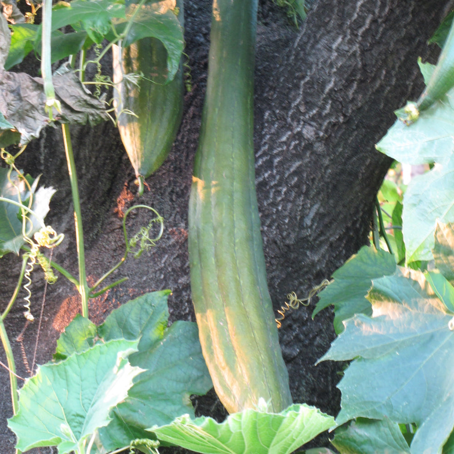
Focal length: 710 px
Do you know how wide the large lobed leaf at (154, 357) is? Spell it out. seventeen centimetres
Can you tell how far the large lobed leaf at (154, 357) is from the camera? Spell it out. eighty-five centimetres
Estimate the distance between the camera and the spiral tendril at (45, 264). Spell it out. eighty-seven centimetres
